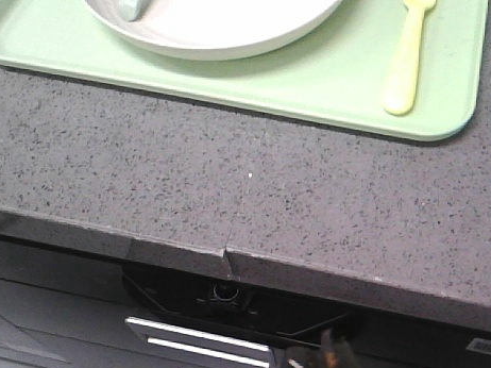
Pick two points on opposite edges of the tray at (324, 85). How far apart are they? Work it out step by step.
Physical size ≈ 32.8 cm
Opposite edges: (32, 70), (479, 70)
Size in pixels = 479 - 32 = 447 px
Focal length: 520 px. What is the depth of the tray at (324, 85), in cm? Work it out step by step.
Distance = focal length × physical size / size in pixels = 520 × 32.8 / 447 = 38.2 cm
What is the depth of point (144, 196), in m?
0.345
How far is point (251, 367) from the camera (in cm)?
66.2
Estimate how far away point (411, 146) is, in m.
0.362
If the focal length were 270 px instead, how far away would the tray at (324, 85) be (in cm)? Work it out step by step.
Distance = focal length × physical size / size in pixels = 270 × 32.8 / 447 = 19.8 cm
